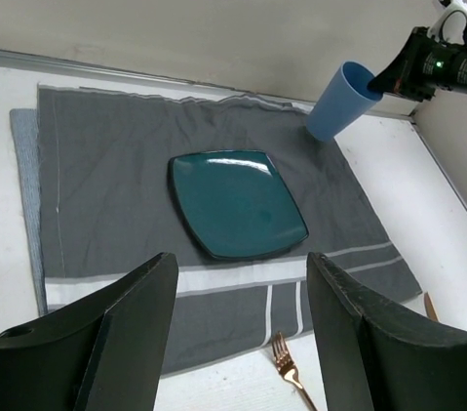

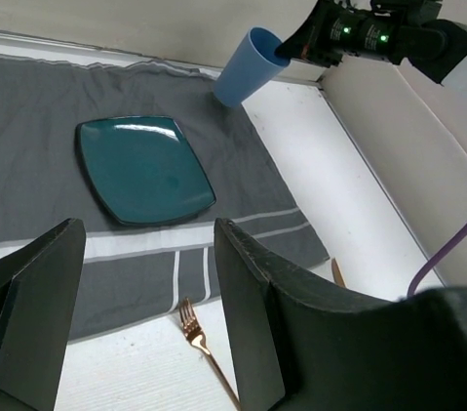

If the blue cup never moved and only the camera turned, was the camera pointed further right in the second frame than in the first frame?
Yes

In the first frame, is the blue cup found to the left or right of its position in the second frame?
Right

